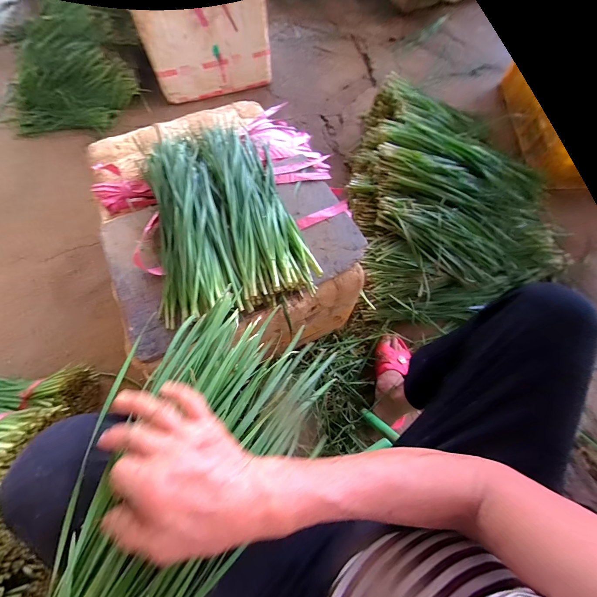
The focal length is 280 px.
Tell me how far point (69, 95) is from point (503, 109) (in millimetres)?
1616

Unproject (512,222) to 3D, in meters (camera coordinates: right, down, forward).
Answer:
(0.565, -0.201, 0.733)

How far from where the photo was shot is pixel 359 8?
49.10 inches

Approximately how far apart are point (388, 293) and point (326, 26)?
1322mm

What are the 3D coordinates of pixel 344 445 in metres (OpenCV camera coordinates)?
(0.102, 0.330, 0.624)

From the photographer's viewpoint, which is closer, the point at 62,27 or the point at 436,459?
the point at 436,459

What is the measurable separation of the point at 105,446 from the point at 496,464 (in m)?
0.363

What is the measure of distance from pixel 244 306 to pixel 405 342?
493 mm

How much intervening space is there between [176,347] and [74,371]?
48.9 centimetres

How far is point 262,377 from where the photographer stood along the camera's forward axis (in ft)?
1.217

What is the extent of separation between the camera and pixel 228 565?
264mm

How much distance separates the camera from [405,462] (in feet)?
0.837

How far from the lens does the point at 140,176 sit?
0.552 metres

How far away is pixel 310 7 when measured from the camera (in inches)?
49.89

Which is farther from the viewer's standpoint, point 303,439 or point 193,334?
point 303,439

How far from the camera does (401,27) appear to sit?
4.130ft

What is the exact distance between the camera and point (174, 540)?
7.72 inches

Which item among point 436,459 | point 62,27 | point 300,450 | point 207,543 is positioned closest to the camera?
point 207,543

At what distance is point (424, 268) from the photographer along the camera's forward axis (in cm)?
70.1

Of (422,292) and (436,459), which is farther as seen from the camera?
(422,292)

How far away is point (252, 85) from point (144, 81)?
1.466ft

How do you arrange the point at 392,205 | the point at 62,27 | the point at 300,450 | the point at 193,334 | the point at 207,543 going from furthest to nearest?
the point at 62,27, the point at 392,205, the point at 300,450, the point at 193,334, the point at 207,543

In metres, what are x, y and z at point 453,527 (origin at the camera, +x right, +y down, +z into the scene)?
(0.150, 0.222, 0.269)
